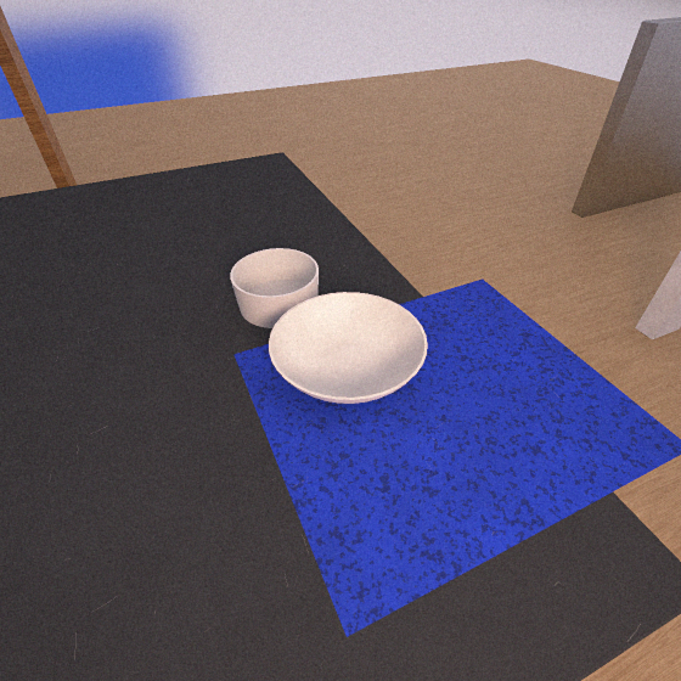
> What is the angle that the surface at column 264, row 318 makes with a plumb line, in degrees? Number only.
5
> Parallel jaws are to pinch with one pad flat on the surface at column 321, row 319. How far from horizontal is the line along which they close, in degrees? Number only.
43
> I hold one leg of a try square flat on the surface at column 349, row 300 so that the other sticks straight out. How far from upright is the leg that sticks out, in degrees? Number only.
61
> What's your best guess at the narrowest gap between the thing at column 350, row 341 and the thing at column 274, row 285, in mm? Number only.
12
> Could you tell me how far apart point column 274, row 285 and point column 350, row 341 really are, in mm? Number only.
165
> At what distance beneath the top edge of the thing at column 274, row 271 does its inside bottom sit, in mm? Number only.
49
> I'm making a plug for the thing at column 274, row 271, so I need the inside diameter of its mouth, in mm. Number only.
110
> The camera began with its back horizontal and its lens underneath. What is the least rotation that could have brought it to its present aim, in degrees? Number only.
48
